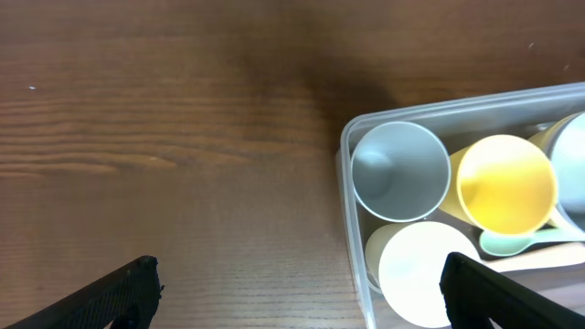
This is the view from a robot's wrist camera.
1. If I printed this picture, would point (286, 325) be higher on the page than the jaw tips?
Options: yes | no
no
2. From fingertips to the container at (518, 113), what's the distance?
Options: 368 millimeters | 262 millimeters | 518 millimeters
262 millimeters
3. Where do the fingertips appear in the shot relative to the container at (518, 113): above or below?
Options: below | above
below
